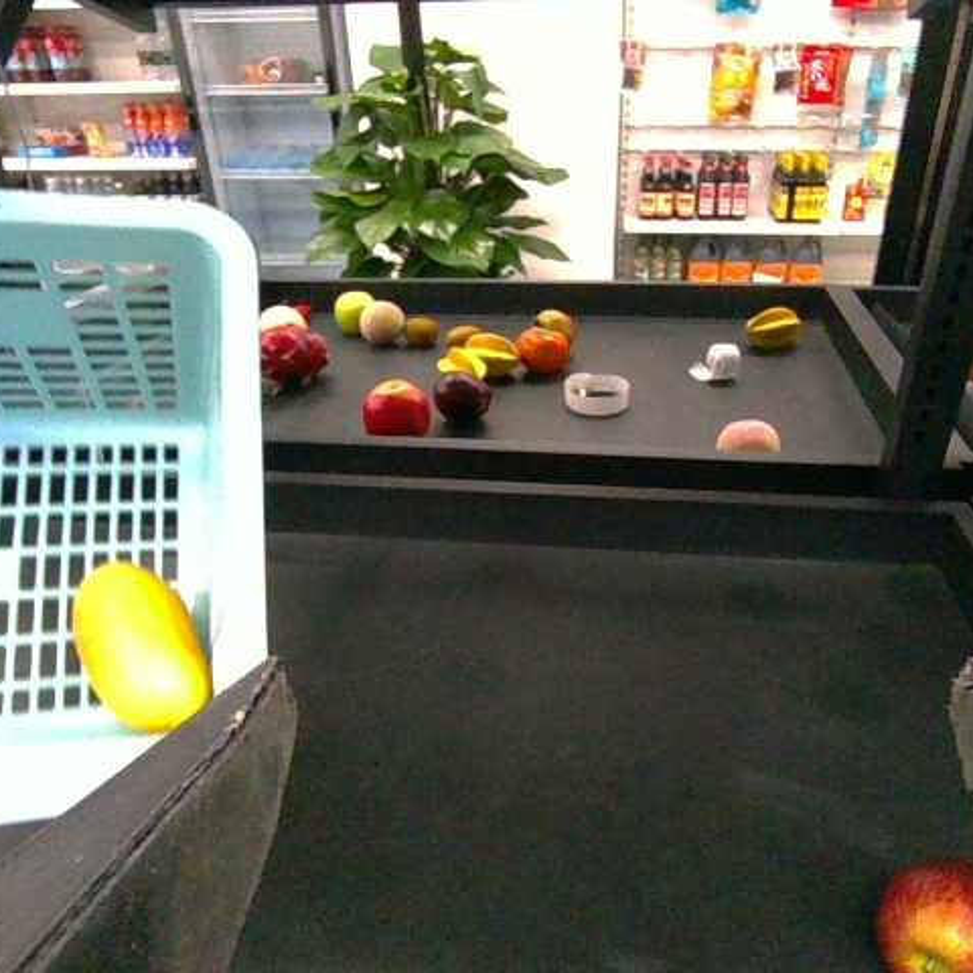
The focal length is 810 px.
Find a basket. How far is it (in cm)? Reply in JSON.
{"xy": [94, 509], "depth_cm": 48.9}
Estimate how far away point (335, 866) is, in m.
0.568
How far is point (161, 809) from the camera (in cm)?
7.2
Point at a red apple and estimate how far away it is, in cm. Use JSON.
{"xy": [949, 921], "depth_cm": 46.2}
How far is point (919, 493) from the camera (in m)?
0.886
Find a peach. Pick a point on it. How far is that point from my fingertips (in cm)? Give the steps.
Where the fingertips would meet: pixel (601, 677), depth: about 10.0 cm
Peach: pixel (746, 438), depth: about 102.6 cm
Ahead = object depth - fingertip depth = 102.6 - 10.0 = 92.6 cm
Right of the fingertips: about 25.7 cm
Down from the fingertips: about -9.6 cm
Straight-line distance = sqrt(ahead^2 + right^2 + down^2) = sqrt(92.6^2 + 25.7^2 + (-9.6)^2) = 96.6 cm
